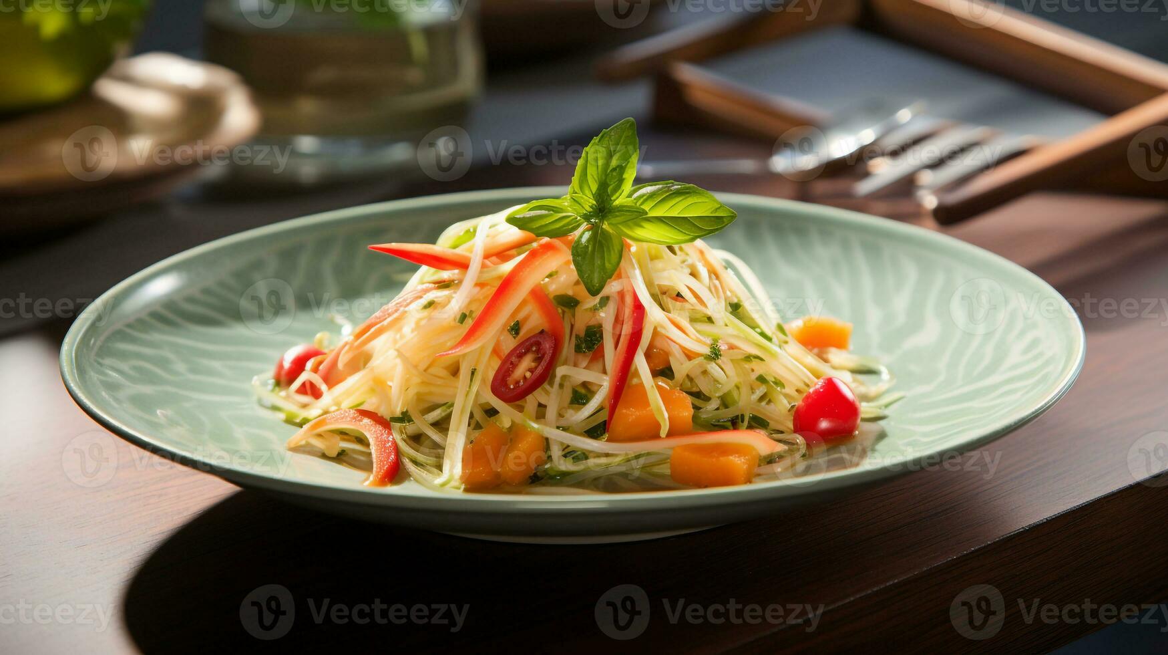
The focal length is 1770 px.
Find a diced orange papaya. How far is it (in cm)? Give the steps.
Position in the image: (712, 464)
Edges: (670, 466), (757, 462)
Apparent span = sqrt((757 - 670)^2 + (466 - 462)^2) = 87 px
Physical span ≈ 2.1 cm
Distance = focal length * physical span / apparent span = 1770 * 2.1 / 87 = 42.7 cm
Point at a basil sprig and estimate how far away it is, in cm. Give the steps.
Position in the image: (619, 207)
Edges: (507, 216), (731, 210)
Apparent span = sqrt((731 - 507)^2 + (216 - 210)^2) = 224 px
Physical span ≈ 5.8 cm
Distance = focal length * physical span / apparent span = 1770 * 5.8 / 224 = 45.8 cm
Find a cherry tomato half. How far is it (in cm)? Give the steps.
Position in the image: (525, 367)
Edges: (497, 398), (553, 337)
Apparent span = sqrt((553 - 497)^2 + (398 - 337)^2) = 83 px
Physical span ≈ 2.1 cm
Distance = focal length * physical span / apparent span = 1770 * 2.1 / 83 = 44.8 cm
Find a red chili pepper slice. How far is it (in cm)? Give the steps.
Position in the image: (625, 345)
Edges: (611, 424), (630, 281)
Apparent span = sqrt((630 - 611)^2 + (424 - 281)^2) = 144 px
Physical span ≈ 3.7 cm
Distance = focal length * physical span / apparent span = 1770 * 3.7 / 144 = 45.5 cm
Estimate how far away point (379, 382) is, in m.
0.470
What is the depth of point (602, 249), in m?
0.452
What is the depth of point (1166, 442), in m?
0.477
